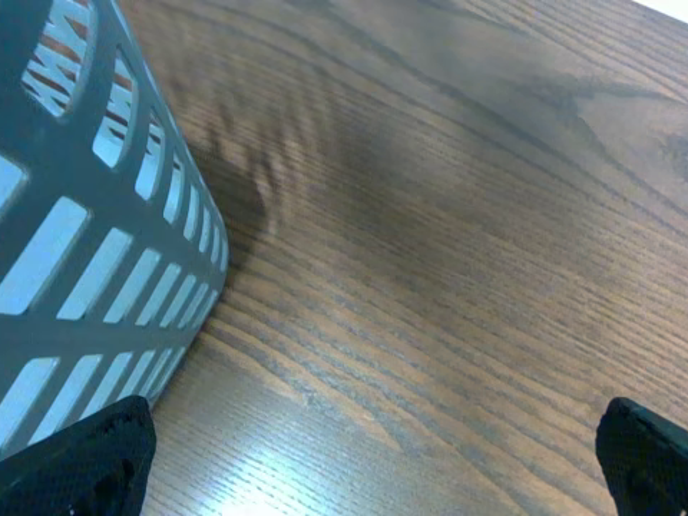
Prompt: Looking at this photo, is the spot at pixel (x=85, y=390) or the spot at pixel (x=582, y=46) farther from where the picture was taken?
Response: the spot at pixel (x=582, y=46)

Prompt: Compare the depth of the spot at pixel (x=224, y=384) and the spot at pixel (x=139, y=73). Which is farther?
Response: the spot at pixel (x=224, y=384)

Prompt: Tell me if the spot at pixel (x=86, y=453) is farther away than the spot at pixel (x=146, y=314).
Response: no

Prompt: Please compute the straight-line distance between the spot at pixel (x=224, y=384) and the spot at pixel (x=146, y=314).
Response: 12.4 centimeters

Prompt: Would the spot at pixel (x=601, y=310) be more than 16 centimeters from the camera in this shot?
Response: yes

Prompt: Roughly how far is the spot at pixel (x=139, y=73) from the spot at pixel (x=582, y=46) in the actual scene?
Response: 31.5 centimeters

